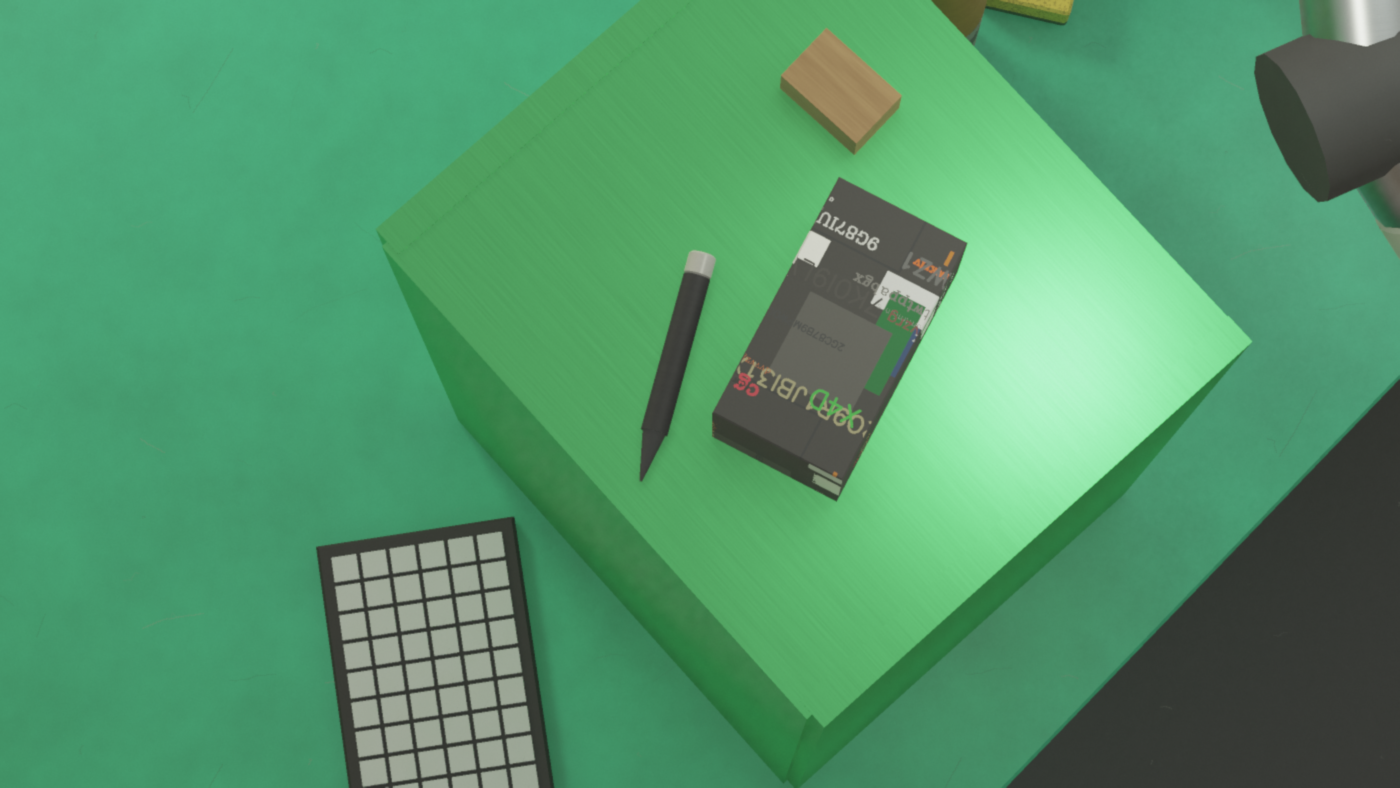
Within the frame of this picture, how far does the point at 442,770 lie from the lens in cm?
222.5

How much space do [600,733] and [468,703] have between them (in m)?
0.088

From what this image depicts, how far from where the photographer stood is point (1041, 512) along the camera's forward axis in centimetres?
172.3

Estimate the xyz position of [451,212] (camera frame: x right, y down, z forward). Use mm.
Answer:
(-125, -91, 1749)

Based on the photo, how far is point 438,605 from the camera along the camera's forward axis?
2243 millimetres

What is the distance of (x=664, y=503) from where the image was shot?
1.724m

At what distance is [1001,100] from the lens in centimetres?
175.9

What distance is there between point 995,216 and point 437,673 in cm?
64.1

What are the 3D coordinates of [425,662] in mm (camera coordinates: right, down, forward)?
(-177, 173, 2237)

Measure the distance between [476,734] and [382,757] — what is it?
62 mm

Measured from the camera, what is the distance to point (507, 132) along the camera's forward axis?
1756mm

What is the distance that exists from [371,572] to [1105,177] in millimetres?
550

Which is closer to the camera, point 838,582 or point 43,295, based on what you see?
point 838,582

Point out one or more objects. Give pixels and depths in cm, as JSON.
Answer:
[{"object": "marker", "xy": [675, 355], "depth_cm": 172.3}]

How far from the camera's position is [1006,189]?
1.751 meters

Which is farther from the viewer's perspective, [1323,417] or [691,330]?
[1323,417]

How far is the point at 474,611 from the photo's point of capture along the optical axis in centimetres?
224.3

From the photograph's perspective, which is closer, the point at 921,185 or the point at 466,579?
the point at 921,185
